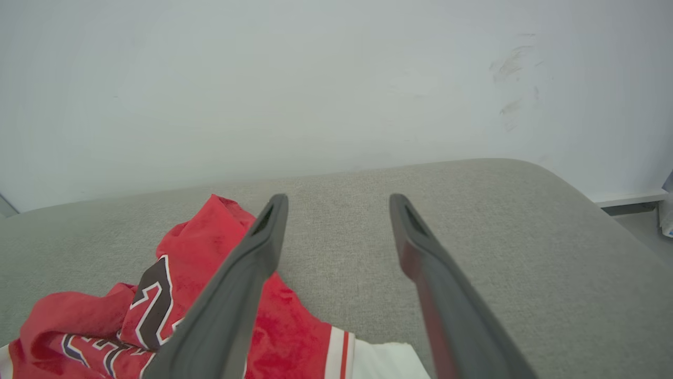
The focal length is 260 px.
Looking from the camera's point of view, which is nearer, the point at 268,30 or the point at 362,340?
the point at 362,340

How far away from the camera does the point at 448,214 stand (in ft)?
1.063

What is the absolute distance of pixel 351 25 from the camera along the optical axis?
0.471 metres

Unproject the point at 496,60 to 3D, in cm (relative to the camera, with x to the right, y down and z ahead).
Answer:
(32.1, -25.0, 50.0)

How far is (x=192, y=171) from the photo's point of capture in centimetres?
63.9

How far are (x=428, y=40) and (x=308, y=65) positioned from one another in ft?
0.769

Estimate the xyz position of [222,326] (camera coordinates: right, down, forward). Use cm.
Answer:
(-2.7, 3.4, 6.1)

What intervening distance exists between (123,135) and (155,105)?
0.410 feet

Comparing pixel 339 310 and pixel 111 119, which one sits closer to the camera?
pixel 339 310

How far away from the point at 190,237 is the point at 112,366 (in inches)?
4.60

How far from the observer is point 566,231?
0.284 m

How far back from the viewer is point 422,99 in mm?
543

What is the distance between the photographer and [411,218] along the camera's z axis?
0.297 ft

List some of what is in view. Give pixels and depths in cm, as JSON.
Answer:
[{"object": "pale wall", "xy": [336, 79], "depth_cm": 52.2}]

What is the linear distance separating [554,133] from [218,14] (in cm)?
75.8

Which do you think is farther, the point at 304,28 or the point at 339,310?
the point at 304,28

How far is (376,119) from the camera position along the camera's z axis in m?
0.566

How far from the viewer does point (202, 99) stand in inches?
21.46
